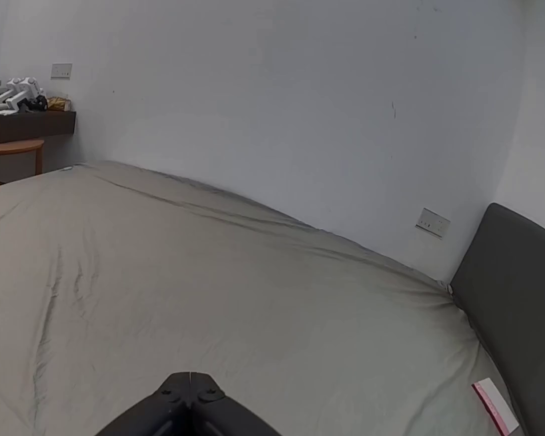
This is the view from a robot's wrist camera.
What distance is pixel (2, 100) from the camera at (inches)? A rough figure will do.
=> 38
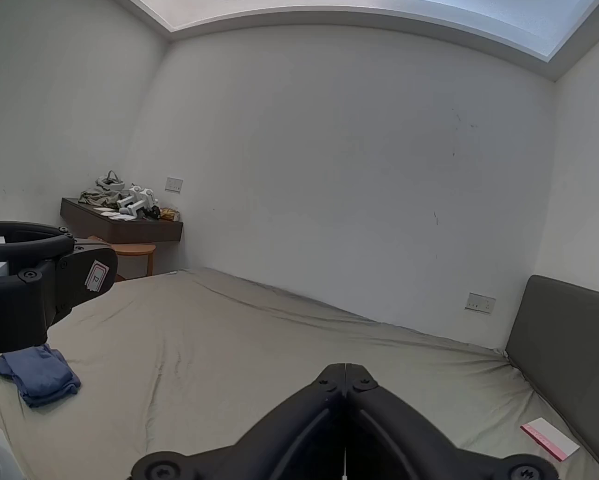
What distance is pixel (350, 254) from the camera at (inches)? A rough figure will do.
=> 57
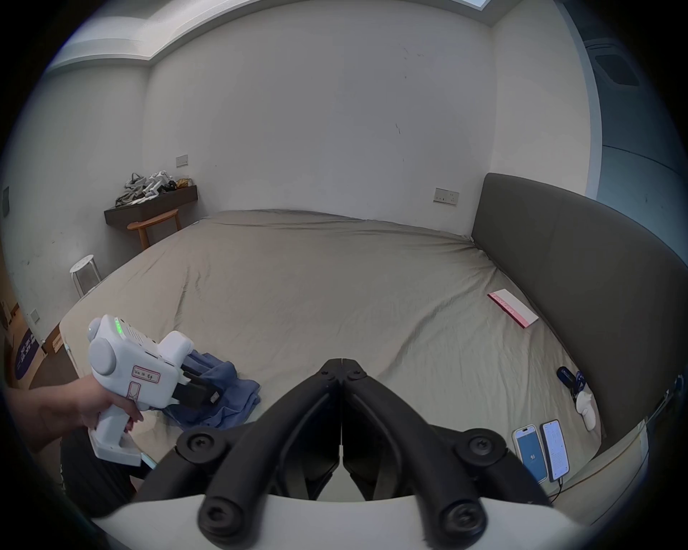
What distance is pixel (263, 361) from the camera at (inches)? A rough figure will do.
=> 16
